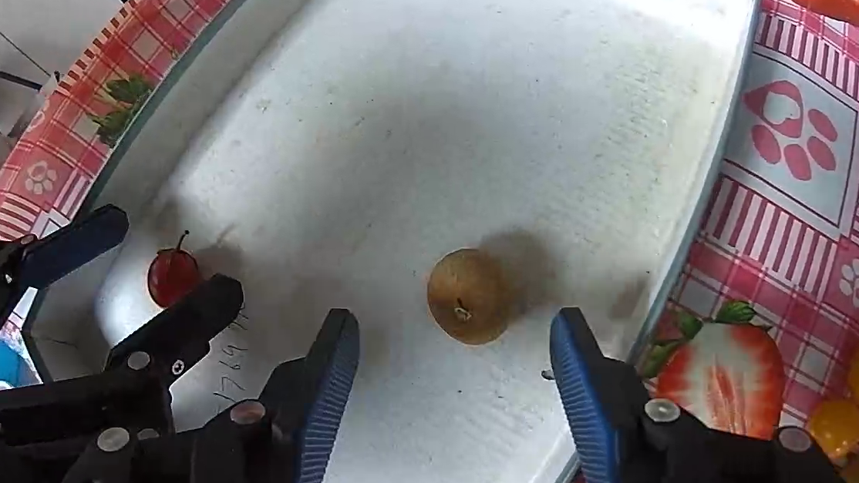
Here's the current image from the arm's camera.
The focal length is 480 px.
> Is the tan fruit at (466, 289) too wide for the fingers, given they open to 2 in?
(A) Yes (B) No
(B)
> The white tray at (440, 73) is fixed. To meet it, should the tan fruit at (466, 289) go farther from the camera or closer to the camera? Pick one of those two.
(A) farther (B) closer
(A)
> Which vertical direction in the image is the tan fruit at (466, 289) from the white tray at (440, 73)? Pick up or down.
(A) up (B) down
(B)
